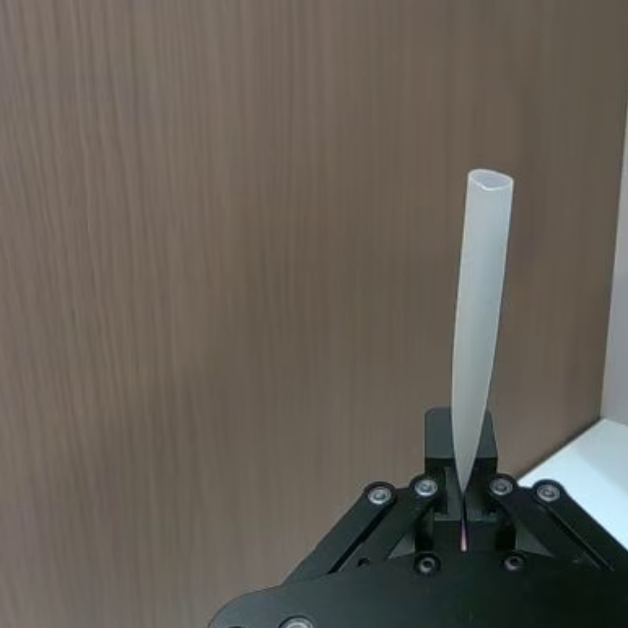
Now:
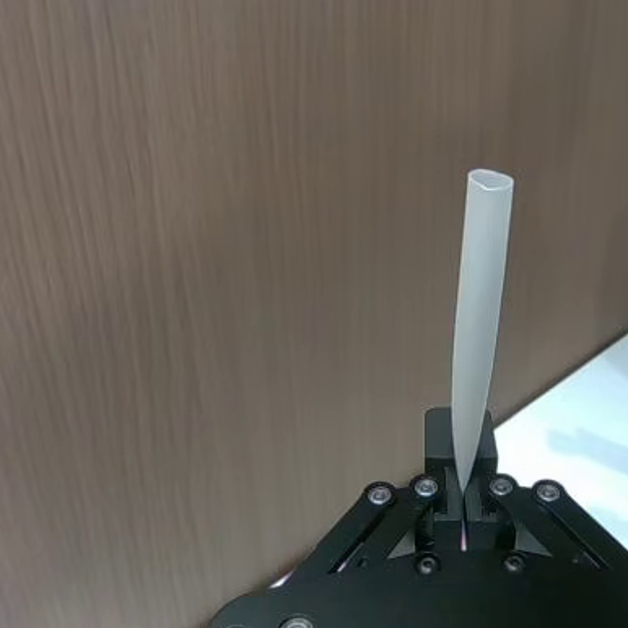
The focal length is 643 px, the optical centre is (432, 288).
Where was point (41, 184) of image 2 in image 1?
[86, 330]
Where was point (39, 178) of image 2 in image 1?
[85, 325]
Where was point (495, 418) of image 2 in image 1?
hidden
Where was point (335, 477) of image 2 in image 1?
hidden
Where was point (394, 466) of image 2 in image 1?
hidden
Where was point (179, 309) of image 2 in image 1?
[187, 420]
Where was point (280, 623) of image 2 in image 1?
on the gripper
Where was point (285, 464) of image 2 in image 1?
[273, 550]
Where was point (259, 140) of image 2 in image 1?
[256, 282]
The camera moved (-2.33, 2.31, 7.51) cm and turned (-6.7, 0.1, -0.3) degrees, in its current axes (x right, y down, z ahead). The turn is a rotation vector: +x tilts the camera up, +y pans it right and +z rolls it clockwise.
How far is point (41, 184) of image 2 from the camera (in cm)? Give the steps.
In image 1: (86, 330)
Lens distortion: small
Without the rotation = (86, 330) rotated by (6.7, -0.1, 0.3) degrees = (85, 253)
Parallax in y = 253 - 184 = 69 px
Pixels from centre = 253 - 288 = -35 px
Depth = (focal length * move down - pixels from centre * move ahead) / parallax = (643 * 2.31 - (-35) * 7.51) / 69 = (1485.33 - (-262.85)) / 69 = 1748.18 / 69 = 25.3 cm
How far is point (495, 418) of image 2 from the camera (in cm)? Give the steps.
In image 1: hidden, so can't triangulate
Estimated depth: about 59.3 cm
